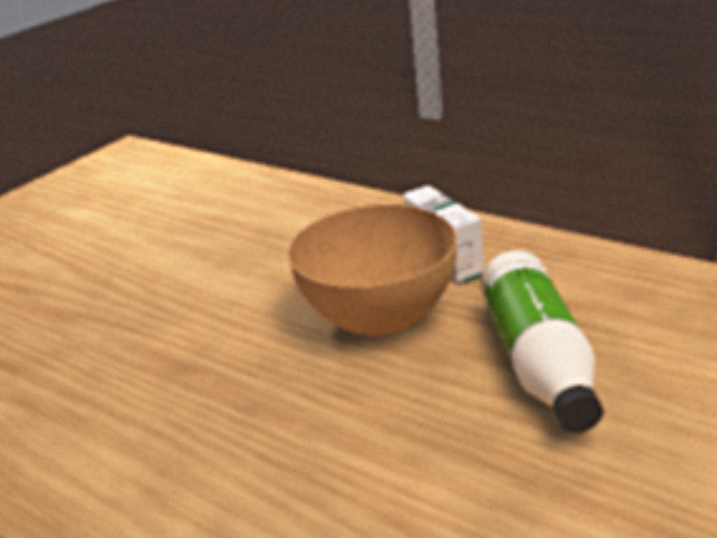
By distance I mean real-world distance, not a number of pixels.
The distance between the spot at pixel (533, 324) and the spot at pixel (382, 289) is 4.5 inches.
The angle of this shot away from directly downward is 60°.
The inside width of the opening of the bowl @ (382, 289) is 5.3 inches.
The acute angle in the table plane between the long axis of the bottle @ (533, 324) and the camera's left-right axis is 84°.
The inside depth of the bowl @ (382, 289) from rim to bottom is 2.6 inches.
